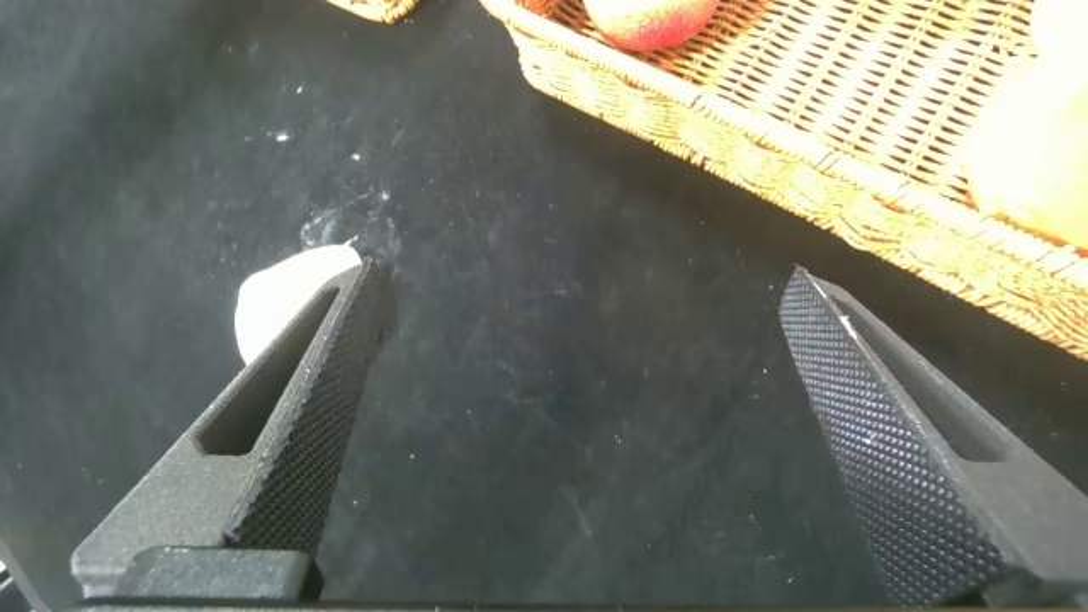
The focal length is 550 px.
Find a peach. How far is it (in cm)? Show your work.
Position in the image: (643, 26)
Opposite edges: (597, 26), (704, 26)
Size in pixels = 704 − 597 = 107 px
Actual size ≈ 5.2 cm
Distance = focal length × actual size ÷ size in pixels = 550 × 5.2 ÷ 107 = 26.7 cm
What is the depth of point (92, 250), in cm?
41.6
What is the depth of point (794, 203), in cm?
25.7
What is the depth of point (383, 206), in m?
0.343
